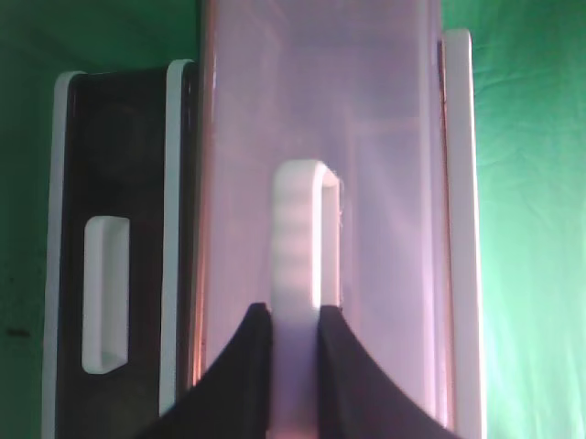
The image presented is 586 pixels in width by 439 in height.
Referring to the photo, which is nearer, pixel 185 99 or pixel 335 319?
pixel 335 319

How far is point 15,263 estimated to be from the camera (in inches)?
11.50

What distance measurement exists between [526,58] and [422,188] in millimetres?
299

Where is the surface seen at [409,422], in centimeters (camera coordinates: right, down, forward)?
(1.7, 3.3, 6.9)

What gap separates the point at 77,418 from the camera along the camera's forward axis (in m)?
0.302

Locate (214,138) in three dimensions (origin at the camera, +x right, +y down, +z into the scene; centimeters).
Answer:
(-5.3, -4.3, 29.8)

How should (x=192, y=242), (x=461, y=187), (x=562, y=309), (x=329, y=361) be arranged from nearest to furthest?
1. (x=329, y=361)
2. (x=461, y=187)
3. (x=192, y=242)
4. (x=562, y=309)

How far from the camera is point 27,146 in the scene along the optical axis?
0.309 meters

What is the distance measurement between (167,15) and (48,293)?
0.339 metres

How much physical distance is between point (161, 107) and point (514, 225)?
0.354 m

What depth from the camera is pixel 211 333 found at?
0.281m

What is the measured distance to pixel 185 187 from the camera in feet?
0.990

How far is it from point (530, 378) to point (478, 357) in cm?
25.1

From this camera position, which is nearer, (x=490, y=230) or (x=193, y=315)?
(x=193, y=315)

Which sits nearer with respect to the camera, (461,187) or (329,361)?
(329,361)

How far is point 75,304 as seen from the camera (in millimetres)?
311

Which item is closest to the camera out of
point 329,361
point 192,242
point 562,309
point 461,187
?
point 329,361

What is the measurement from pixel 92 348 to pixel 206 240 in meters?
0.092

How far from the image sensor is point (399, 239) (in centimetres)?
25.4

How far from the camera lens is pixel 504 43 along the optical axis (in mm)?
467

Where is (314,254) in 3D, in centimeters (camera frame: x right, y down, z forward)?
(0.5, 1.2, 10.5)

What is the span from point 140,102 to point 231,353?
0.274 meters

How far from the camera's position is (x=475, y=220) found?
0.836ft
